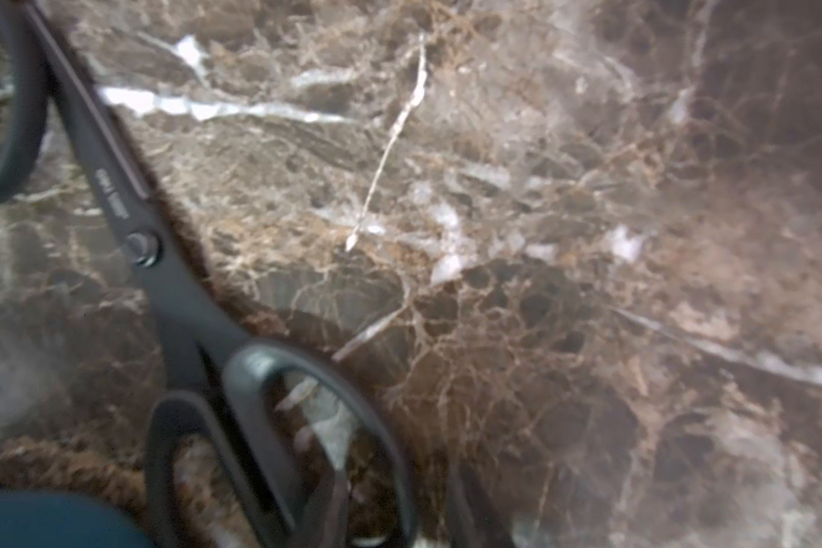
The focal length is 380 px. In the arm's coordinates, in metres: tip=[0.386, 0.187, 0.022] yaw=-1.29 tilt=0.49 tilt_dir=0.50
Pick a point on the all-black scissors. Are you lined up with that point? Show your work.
All-black scissors: pixel (141, 246)
Where the gripper would land: (392, 489)
Error right in the picture ≈ -0.069 m
Error up in the picture ≈ 0.058 m
Picture right, in the arm's axes = (cos(yaw), sin(yaw)) = (cos(-1.29), sin(-1.29)) = (0.277, -0.961)
Picture up, in the arm's axes = (-sin(yaw), cos(yaw)) = (0.961, 0.277)
Move = error right × picture right + error up × picture up = -0.069 × (0.277, -0.961) + 0.058 × (0.961, 0.277) = (0.037, 0.082) m
Target = tip + move = (0.386, 0.187) + (0.037, 0.082) = (0.423, 0.269) m
Distance to move = √(0.037² + 0.082²) = 0.090 m
Lined up (within 0.02 m)? 0.090 ≥ 0.02, so no
